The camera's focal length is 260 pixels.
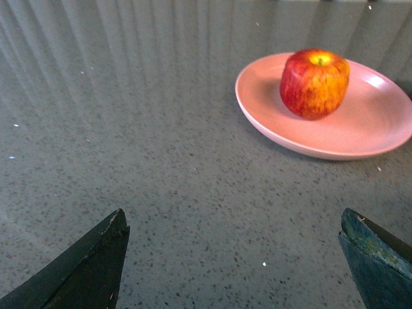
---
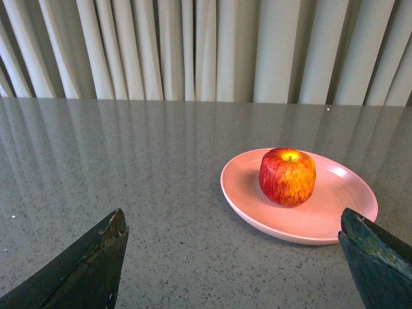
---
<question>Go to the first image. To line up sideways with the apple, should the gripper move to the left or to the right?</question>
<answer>Right</answer>
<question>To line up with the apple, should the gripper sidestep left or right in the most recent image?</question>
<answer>Right</answer>
